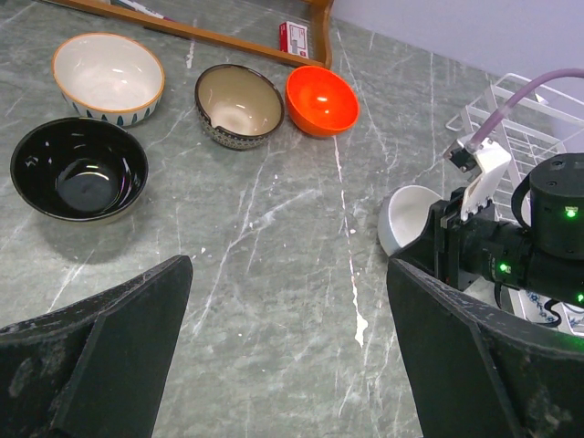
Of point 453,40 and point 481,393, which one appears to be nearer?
point 481,393

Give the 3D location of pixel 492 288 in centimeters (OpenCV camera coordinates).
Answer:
(31.1, 10.4, 54.7)

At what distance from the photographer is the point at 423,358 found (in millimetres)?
108

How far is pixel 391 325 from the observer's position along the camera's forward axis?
45.5 centimetres

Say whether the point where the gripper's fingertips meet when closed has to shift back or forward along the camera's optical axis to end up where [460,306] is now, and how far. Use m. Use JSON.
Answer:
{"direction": "back", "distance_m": 0.055}

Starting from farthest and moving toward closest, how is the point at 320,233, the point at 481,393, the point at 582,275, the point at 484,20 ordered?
the point at 484,20 > the point at 320,233 > the point at 582,275 > the point at 481,393

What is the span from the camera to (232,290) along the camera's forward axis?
1.302ft

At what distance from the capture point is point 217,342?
0.370m

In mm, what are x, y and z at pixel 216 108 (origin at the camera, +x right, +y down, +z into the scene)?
(-97, -149, 467)

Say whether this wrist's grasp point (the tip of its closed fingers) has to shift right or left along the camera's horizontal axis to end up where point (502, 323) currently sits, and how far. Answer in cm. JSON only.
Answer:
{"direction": "right", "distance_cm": 4.8}

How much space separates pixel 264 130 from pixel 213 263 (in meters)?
0.189

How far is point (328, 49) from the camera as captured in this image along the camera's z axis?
58.6cm

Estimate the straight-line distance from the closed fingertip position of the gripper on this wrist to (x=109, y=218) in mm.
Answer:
250

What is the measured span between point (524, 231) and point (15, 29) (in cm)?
59.8

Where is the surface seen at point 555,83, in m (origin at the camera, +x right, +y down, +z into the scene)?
(0.639, -0.334, 0.854)

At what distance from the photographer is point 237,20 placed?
1.886 ft

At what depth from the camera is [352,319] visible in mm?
438

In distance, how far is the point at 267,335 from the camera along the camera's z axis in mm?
392

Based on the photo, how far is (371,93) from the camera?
63.0 centimetres

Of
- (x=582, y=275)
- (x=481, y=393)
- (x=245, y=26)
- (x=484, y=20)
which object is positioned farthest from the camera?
(x=484, y=20)

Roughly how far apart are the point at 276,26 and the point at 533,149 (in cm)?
58.8

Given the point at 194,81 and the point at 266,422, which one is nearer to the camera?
the point at 266,422

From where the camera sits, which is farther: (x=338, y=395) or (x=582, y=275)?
(x=338, y=395)

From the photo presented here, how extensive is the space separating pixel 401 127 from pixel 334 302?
35.3cm

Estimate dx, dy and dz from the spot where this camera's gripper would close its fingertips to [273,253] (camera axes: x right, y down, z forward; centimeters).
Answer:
(-2.3, 2.0, 28.5)

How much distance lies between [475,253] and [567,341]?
0.291 metres

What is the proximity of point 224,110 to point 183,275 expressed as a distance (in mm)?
375
